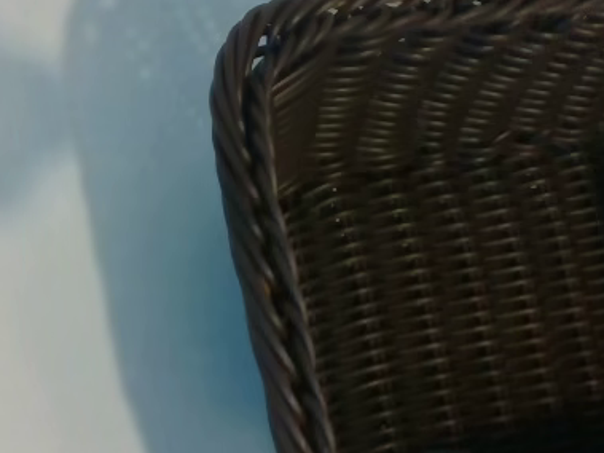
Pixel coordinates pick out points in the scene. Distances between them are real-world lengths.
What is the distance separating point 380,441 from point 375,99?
0.109 meters

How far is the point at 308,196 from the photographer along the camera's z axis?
0.868ft

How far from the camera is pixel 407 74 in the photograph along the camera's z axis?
0.771ft

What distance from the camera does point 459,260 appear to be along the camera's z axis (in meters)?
0.278

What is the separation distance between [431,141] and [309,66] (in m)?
0.067

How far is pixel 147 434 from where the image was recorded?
10.12 inches

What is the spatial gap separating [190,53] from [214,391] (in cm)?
11.0

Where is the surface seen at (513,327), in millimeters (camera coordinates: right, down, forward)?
(73, 35, 281)

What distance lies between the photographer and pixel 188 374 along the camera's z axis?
262 millimetres

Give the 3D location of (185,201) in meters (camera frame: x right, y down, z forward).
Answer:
(-0.037, -0.008, 0.267)

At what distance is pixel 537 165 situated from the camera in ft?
0.937

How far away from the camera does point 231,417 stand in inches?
10.43

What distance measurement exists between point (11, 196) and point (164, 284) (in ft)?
0.174

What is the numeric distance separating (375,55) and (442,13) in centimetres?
2.1

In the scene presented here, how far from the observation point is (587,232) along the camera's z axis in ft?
0.956

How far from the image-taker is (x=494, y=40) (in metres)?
0.231

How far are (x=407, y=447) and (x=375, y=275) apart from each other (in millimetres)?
57

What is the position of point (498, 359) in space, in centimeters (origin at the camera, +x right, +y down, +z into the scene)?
(6.7, 4.5, 27.9)
